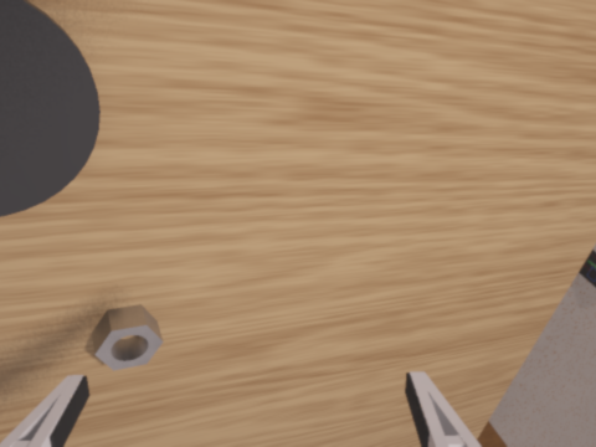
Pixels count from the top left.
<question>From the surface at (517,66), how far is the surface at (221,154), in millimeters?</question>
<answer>180 millimetres</answer>
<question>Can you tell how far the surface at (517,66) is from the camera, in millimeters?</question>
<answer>328 millimetres</answer>
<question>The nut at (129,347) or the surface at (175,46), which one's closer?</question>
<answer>The surface at (175,46)</answer>
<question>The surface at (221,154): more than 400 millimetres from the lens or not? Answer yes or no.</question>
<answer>No</answer>
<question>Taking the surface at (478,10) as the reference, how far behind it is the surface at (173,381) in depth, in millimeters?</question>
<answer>80 millimetres</answer>
